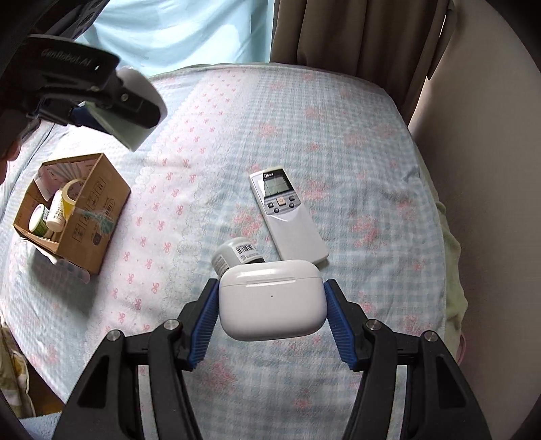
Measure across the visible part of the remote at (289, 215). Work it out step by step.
Actual size ≈ 5.9 cm
Opposite edges: (267, 226), (306, 208)
Size in pixels = √((306 − 267)² + (226 − 208)²) = 43 px
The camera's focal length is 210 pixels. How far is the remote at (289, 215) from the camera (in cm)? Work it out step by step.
Distance = focal length × actual size / size in pixels = 210 × 5.9 / 43 = 28.8 cm
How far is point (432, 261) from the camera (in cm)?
24.9
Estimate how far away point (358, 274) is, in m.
0.257
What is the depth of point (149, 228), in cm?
27.9
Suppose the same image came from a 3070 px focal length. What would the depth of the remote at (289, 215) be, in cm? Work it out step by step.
Distance = focal length × actual size / size in pixels = 3070 × 5.9 / 43 = 421.2 cm
